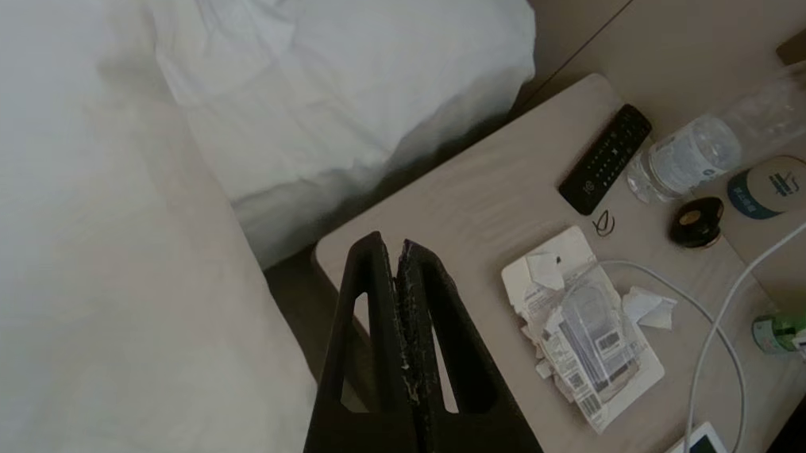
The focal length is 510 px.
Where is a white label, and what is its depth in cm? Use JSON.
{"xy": [683, 168], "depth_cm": 55.2}
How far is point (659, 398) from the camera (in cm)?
53.9
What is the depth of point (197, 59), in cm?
39.8
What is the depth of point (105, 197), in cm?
27.3
